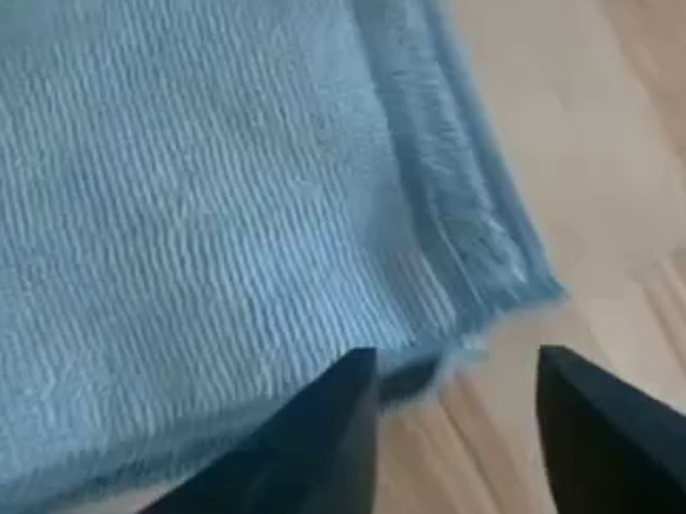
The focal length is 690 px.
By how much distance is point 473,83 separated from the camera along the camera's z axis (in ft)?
0.568

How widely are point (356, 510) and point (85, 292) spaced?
0.335 feet

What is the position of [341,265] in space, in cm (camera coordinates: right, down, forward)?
(0.0, 0.2, 16.8)

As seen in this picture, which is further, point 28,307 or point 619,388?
point 28,307

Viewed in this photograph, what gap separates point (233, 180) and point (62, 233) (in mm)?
40

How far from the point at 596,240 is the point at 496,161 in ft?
0.109

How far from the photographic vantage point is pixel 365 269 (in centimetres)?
16.8

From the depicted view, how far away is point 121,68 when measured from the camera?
0.165 m

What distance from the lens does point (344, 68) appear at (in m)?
0.170

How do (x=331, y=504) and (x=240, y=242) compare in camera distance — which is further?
(x=240, y=242)

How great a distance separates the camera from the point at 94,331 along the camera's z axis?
0.161 meters

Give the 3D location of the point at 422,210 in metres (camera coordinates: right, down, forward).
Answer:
(0.020, -0.012, 0.170)

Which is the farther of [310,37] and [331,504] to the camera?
[310,37]

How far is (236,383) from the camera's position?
0.537 ft

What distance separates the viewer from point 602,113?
17.6cm

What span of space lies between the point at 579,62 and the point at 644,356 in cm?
7.9

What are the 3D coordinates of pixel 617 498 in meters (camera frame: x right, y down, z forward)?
(0.030, 0.027, 0.074)

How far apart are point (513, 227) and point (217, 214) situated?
7.3cm

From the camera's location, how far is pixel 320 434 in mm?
74

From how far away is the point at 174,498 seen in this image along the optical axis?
0.207 feet
